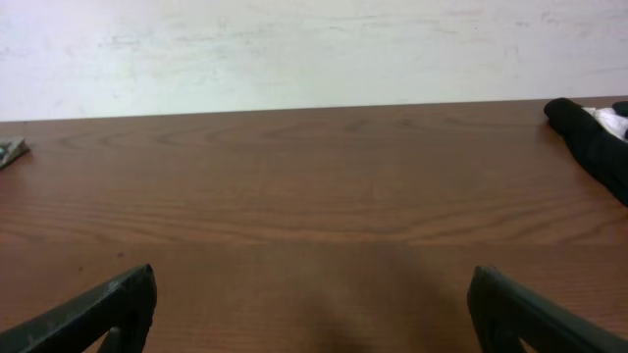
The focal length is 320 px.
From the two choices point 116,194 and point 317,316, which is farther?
point 116,194

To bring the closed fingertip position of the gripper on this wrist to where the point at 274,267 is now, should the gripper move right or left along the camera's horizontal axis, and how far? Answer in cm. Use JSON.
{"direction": "left", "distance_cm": 3.5}

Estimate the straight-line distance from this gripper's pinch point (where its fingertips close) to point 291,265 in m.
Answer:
0.22

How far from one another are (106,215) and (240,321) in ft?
0.80

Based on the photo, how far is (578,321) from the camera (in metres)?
0.07

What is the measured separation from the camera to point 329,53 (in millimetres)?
551

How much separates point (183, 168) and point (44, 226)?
0.18 m

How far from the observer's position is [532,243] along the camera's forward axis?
11.96 inches

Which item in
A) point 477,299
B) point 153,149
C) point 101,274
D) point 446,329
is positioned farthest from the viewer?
point 153,149

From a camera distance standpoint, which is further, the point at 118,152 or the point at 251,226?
the point at 118,152

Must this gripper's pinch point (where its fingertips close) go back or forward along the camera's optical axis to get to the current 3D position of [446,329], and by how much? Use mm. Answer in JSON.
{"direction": "forward", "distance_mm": 147}

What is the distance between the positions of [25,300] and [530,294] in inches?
15.70

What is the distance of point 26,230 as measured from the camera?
0.38 meters

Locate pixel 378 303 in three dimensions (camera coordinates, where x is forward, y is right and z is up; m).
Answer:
(0.265, 0.056, -0.107)

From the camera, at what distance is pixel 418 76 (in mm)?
560

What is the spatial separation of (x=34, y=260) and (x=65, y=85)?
446 mm

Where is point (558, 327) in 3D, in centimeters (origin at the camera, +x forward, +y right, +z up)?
(6.4, 5.0, -3.1)

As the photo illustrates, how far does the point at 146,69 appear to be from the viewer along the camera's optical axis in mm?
597

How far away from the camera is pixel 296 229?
34.5cm

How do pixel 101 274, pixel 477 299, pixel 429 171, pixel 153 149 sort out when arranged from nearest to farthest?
pixel 477 299
pixel 101 274
pixel 429 171
pixel 153 149

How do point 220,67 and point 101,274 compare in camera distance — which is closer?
point 101,274

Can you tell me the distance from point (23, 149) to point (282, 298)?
0.57 m

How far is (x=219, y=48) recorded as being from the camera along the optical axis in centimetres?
56.4

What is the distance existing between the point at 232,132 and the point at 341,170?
0.23m

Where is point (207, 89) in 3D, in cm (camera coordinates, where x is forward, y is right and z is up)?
(60.9, -19.8, 16.4)

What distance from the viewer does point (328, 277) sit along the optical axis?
291 millimetres

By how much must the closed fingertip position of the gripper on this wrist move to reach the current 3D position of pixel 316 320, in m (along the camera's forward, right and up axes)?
(0.164, 0.005, -0.083)
